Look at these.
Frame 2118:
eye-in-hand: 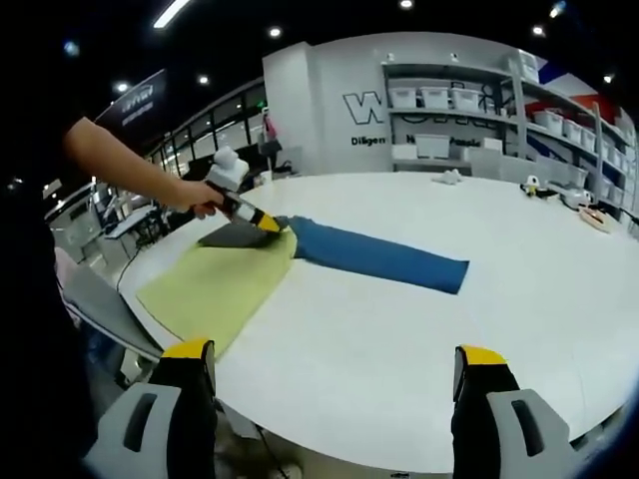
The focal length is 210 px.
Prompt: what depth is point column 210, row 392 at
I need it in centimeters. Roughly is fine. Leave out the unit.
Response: 7

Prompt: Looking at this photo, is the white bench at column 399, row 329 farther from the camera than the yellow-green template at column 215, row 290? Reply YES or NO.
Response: NO

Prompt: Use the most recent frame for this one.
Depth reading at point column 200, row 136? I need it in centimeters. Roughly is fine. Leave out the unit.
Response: 376

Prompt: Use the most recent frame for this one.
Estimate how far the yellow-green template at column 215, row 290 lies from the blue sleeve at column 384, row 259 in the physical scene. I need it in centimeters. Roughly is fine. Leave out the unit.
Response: 30

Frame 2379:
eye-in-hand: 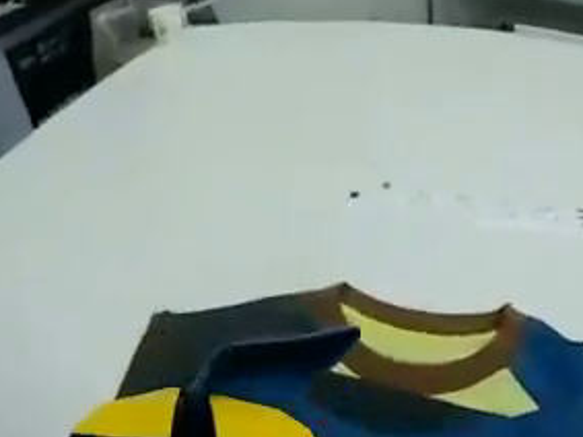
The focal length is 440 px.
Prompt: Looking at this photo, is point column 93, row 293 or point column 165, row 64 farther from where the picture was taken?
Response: point column 165, row 64

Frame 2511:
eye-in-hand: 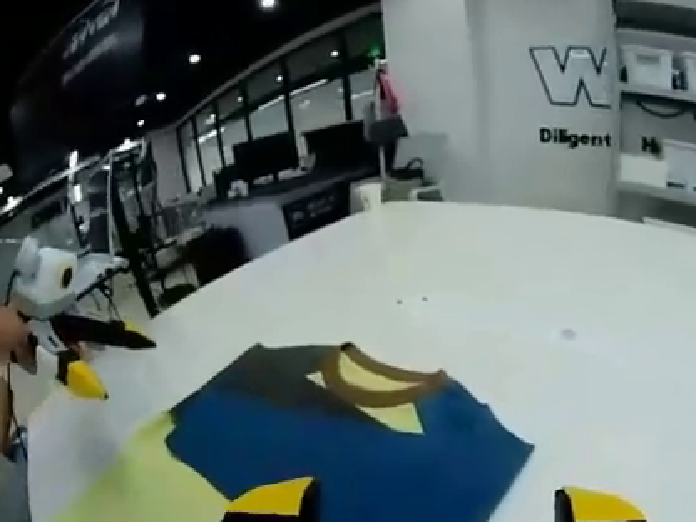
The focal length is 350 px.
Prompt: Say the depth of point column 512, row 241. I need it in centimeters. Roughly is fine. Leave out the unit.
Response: 63

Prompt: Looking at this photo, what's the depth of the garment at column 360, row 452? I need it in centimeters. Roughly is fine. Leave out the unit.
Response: 25

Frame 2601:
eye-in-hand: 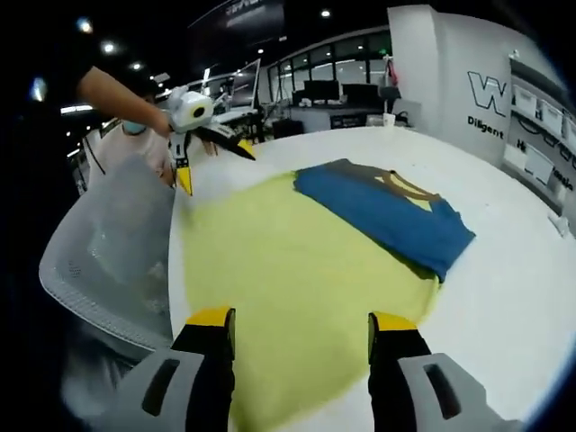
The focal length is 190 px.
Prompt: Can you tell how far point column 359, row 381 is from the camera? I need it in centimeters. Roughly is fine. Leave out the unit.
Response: 11

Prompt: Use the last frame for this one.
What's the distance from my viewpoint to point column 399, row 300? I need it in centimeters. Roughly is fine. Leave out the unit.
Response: 16

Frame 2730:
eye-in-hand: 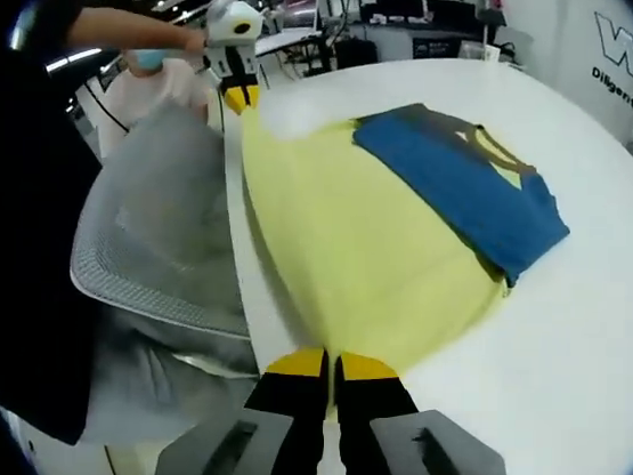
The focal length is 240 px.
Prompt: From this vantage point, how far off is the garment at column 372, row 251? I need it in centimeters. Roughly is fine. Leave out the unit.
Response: 23

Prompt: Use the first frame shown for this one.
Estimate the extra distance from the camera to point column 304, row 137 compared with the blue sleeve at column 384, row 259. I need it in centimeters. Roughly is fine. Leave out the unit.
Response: 213

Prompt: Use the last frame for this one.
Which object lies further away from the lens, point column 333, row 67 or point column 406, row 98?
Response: point column 333, row 67

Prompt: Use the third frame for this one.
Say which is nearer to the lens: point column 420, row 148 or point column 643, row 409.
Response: point column 643, row 409

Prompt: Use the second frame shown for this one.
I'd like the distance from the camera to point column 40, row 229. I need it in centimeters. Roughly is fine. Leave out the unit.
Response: 38

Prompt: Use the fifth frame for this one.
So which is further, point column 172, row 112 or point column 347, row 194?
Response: point column 172, row 112

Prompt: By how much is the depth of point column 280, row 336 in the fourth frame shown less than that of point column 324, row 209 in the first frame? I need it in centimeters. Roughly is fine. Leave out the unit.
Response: 49

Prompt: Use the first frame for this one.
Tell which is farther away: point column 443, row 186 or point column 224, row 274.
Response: point column 443, row 186

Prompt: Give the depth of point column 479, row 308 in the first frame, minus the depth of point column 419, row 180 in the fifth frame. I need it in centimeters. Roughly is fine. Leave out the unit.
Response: -5

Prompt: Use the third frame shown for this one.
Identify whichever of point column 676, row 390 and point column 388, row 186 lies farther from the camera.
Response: point column 388, row 186

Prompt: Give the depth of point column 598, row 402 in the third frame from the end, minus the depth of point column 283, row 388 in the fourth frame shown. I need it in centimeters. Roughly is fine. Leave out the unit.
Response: 12

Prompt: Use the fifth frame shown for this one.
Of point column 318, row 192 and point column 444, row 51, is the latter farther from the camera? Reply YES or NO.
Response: YES

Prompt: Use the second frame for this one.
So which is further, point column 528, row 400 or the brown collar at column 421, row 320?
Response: brown collar at column 421, row 320

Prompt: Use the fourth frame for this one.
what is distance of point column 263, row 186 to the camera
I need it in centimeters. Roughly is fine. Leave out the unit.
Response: 37

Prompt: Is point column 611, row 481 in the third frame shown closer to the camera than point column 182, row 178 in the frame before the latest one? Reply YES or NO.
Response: YES

